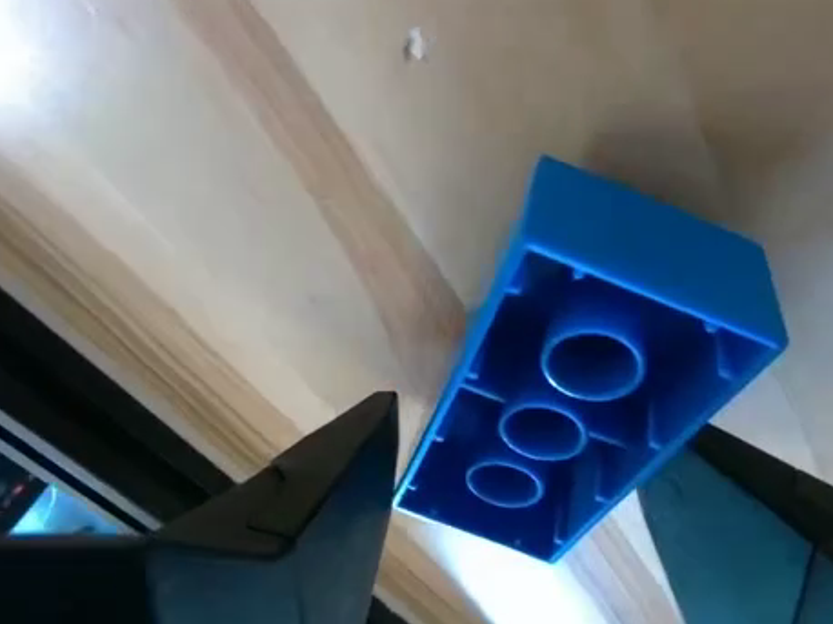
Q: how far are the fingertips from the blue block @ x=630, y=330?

About 49 millimetres from the blue block @ x=630, y=330.

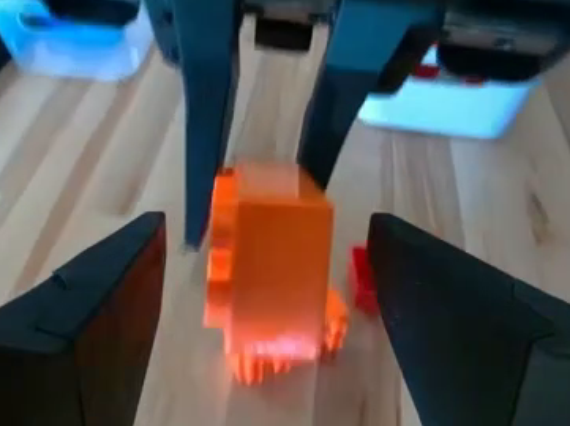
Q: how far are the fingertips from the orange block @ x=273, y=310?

About 15 millimetres from the orange block @ x=273, y=310.

